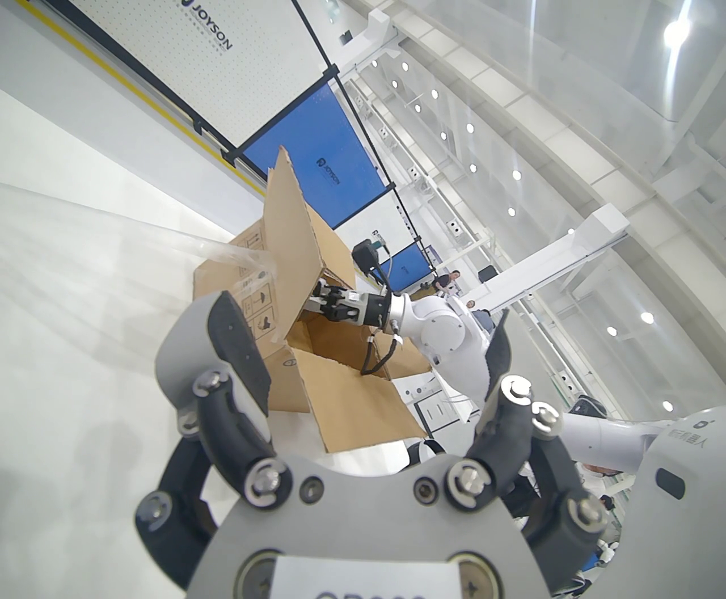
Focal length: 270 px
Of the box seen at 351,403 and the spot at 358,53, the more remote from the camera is the spot at 358,53.
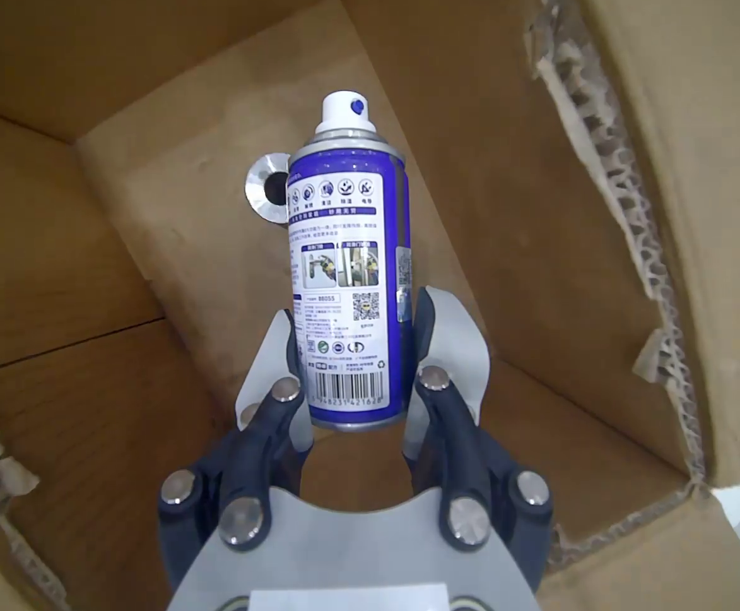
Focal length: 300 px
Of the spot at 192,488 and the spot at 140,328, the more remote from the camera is the spot at 140,328.
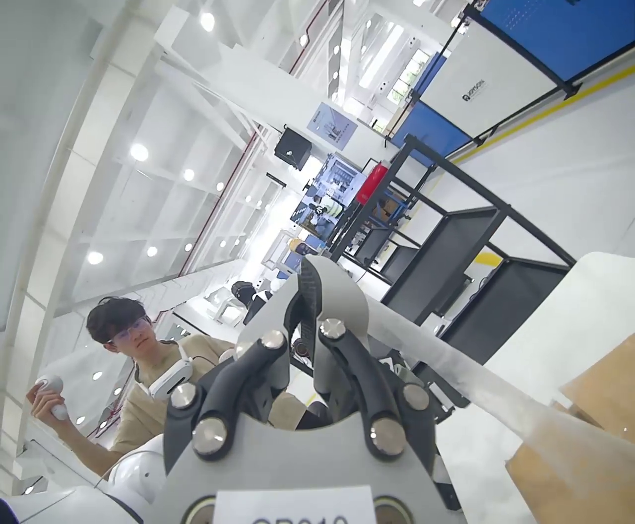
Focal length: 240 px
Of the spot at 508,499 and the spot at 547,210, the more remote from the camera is the spot at 547,210.
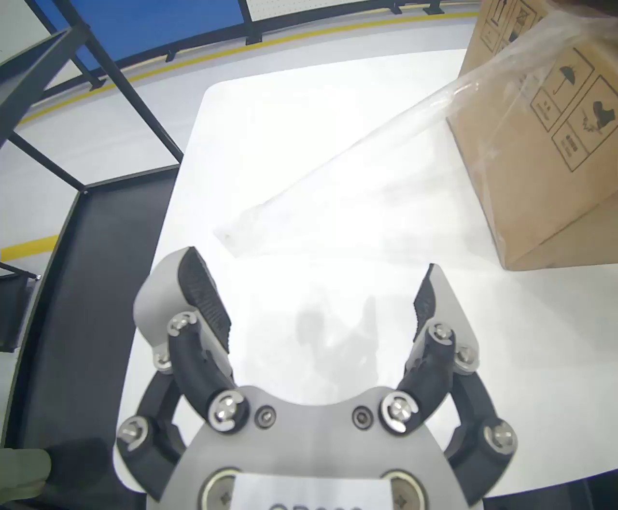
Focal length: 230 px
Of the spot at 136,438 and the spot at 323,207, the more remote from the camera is the spot at 323,207.
